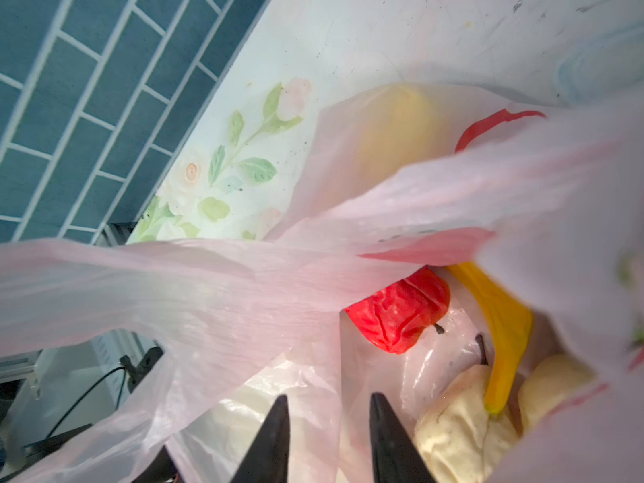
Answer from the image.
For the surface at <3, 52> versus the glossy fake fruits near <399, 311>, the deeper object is the surface at <3, 52>.
